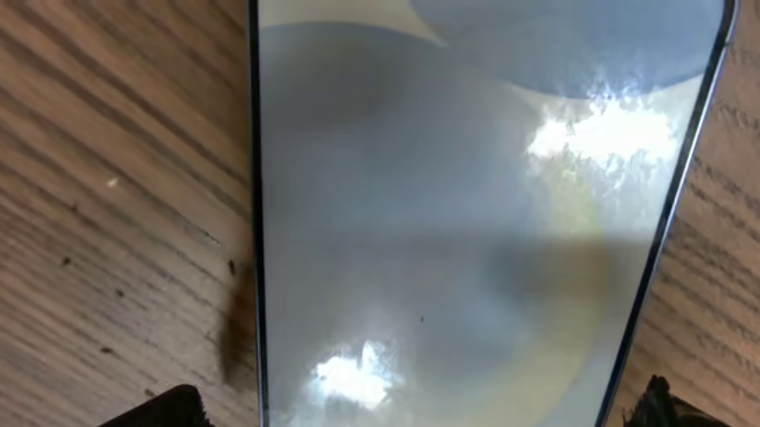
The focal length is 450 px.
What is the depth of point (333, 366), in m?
0.102
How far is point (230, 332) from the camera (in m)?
0.100
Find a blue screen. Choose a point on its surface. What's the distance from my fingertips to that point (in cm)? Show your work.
Where the fingertips would meet: pixel (422, 412), depth ~ 9.5 cm
Blue screen: pixel (453, 251), depth ~ 9.3 cm
Ahead = object depth - fingertip depth = 9.3 - 9.5 = -0.2 cm
Right of the fingertips ~ 0.6 cm
Down from the fingertips ~ -3.4 cm
Straight-line distance = sqrt(ahead**2 + right**2 + down**2) = sqrt((-0.2)**2 + 0.6**2 + (-3.4)**2) = 3.5 cm
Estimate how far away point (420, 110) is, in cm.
8.3
